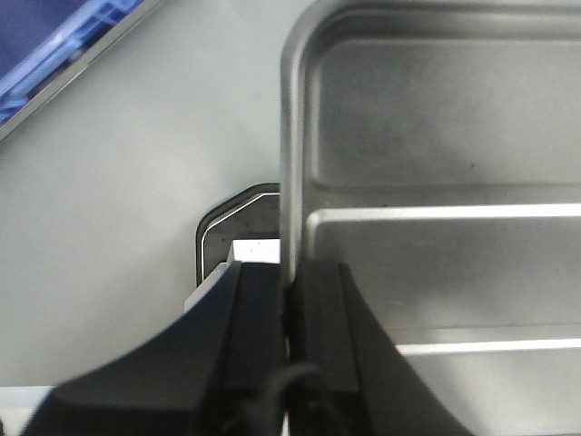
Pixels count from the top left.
- depth diff the grey floor at (109, 182) - the tray at (436, 136): 71.8 cm
- the grey floor at (109, 182) to the tray at (436, 136) dist: 80.7 cm
- the spot at (119, 151) depth (from camera): 95.5 cm
- camera range to the spot at (246, 139): 95.3 cm
- shallower of the spot at (461, 209) and the spot at (206, 179): the spot at (461, 209)
- Euclidean the spot at (206, 179)–the spot at (119, 151): 20.8 cm
- real distance the spot at (492, 162) to the spot at (246, 139): 83.5 cm
